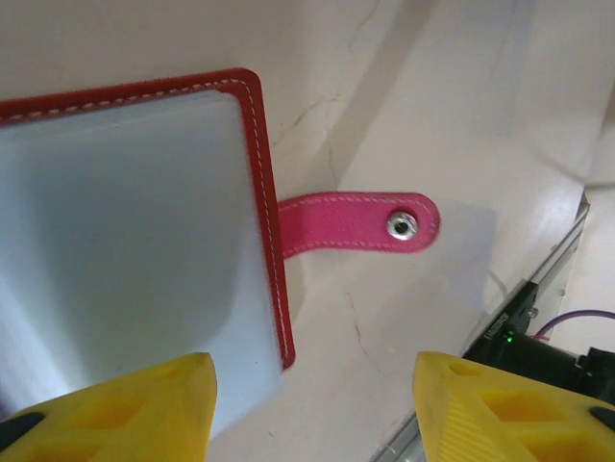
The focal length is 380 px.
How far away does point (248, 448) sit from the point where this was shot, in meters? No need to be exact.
0.15
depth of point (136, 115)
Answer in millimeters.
75
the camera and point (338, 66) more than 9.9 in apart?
no
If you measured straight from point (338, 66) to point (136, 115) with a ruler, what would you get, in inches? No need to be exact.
3
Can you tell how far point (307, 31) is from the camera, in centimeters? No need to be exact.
11
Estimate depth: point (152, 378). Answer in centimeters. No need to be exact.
8
